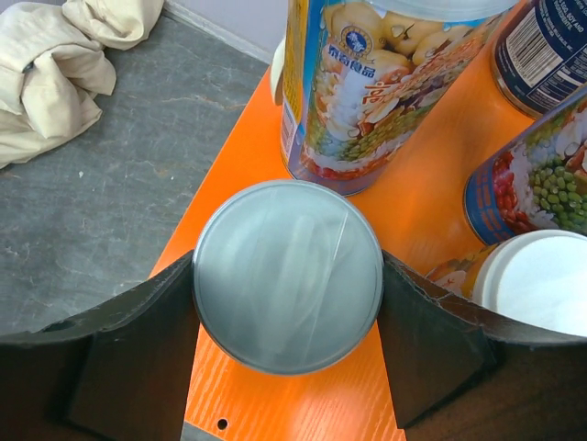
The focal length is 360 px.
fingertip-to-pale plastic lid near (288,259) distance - 2.3 centimeters.
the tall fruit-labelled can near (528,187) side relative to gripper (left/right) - Right.
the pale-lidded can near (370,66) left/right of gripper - Right.
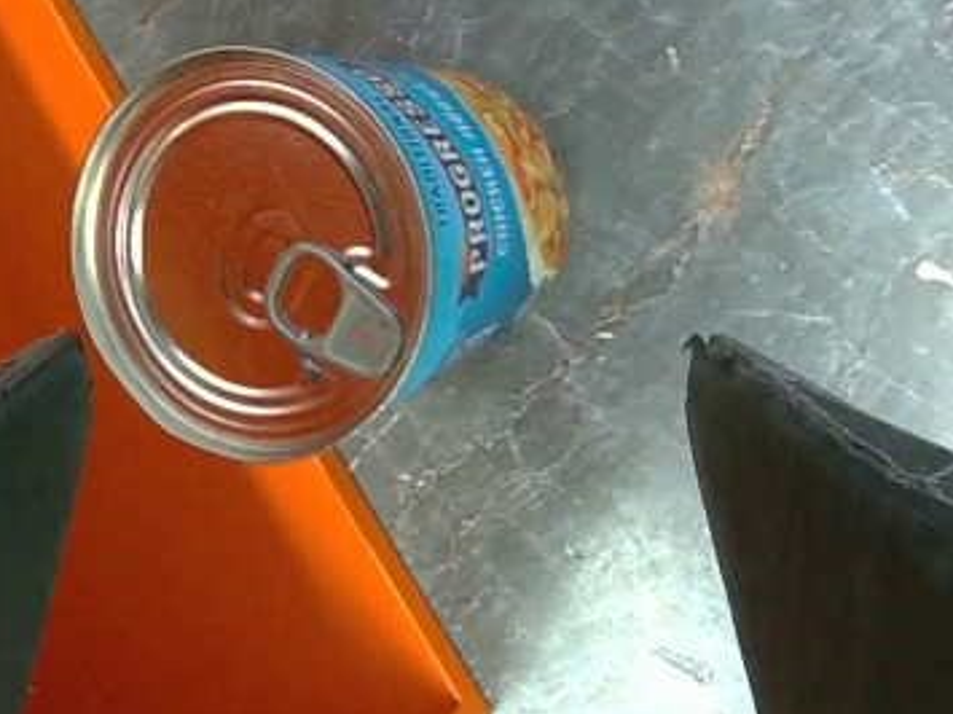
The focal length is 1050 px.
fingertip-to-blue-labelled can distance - 6.8 centimeters.
